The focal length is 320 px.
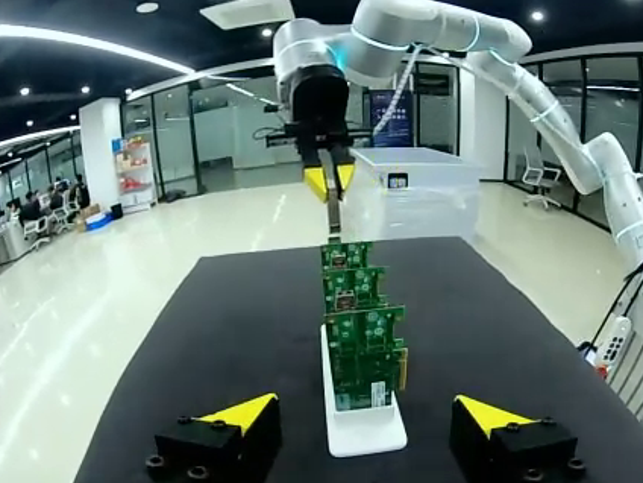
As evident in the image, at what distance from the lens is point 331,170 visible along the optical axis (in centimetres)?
37.6

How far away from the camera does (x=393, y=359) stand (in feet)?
0.859

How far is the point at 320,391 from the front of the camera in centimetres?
35.8

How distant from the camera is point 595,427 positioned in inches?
8.41

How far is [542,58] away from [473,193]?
336.8cm

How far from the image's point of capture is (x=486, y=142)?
4839 mm

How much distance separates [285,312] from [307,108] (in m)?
0.328

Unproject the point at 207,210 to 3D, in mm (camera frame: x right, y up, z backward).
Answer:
(-1795, 513, -4769)

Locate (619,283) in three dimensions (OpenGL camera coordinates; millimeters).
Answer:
(2505, -268, -1815)

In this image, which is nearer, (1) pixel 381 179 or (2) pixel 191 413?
(2) pixel 191 413

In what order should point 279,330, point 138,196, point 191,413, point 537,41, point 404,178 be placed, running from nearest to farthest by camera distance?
1. point 191,413
2. point 279,330
3. point 404,178
4. point 537,41
5. point 138,196

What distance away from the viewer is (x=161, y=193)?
5676 mm

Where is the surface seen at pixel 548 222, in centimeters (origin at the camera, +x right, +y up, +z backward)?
(287.5, 33.3, -335.9)

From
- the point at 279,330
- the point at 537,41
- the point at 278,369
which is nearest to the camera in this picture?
the point at 278,369

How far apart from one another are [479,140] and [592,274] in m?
3.482

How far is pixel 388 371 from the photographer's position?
0.266m

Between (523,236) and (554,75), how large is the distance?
119.48 inches

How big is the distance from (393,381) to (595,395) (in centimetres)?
28.2

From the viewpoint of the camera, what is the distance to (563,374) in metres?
0.307

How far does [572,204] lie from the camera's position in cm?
380.4

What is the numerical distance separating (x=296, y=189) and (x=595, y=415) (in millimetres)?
5244

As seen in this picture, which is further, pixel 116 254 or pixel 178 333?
pixel 116 254

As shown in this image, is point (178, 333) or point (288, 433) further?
point (178, 333)
